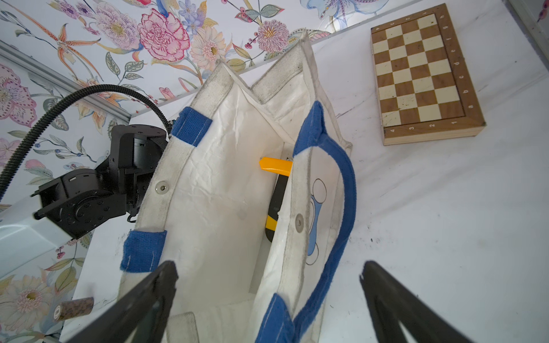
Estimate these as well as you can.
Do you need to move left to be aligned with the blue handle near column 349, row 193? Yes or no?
no
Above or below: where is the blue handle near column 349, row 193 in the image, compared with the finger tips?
above
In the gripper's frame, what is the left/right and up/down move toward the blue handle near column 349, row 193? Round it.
right by 11 centimeters, down by 6 centimeters
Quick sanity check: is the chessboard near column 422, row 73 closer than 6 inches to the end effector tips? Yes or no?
no
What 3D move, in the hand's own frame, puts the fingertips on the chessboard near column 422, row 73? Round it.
right by 26 centimeters, up by 7 centimeters, forward by 30 centimeters
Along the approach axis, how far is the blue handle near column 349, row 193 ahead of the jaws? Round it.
16 centimeters
